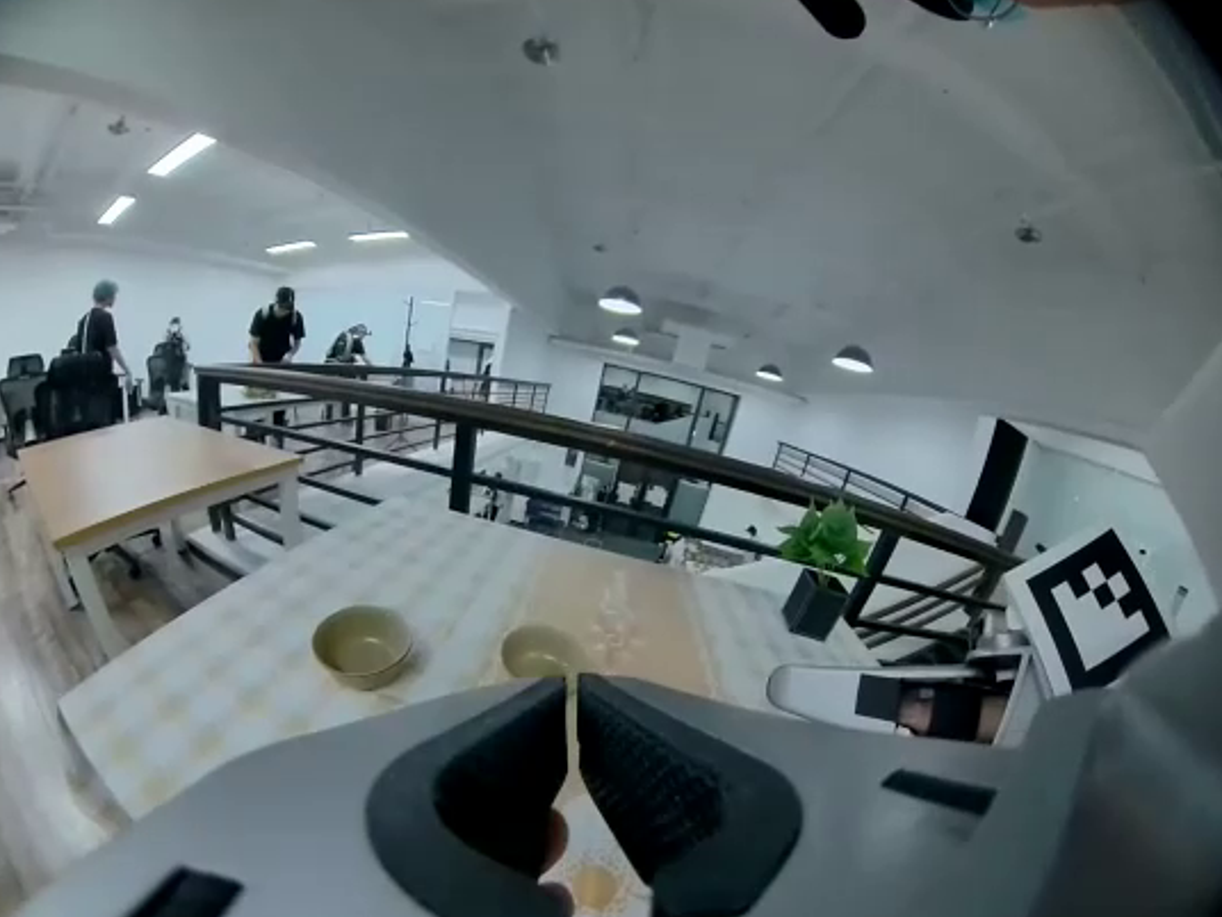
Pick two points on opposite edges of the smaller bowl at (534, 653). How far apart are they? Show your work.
Real size ≈ 10.6 cm
Edge pixels: (502, 651), (582, 651)
Size in the image = 582 - 502 = 80 px
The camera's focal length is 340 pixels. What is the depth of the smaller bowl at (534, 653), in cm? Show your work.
Distance = focal length · real size / size in the image = 340 · 10.6 / 80 = 45.0 cm
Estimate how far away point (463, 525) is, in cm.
78.1
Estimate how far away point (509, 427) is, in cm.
95.4
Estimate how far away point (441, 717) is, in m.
0.07
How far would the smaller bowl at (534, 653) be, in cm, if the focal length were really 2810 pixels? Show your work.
Distance = focal length · real size / size in the image = 2810 · 10.6 / 80 = 372.3 cm
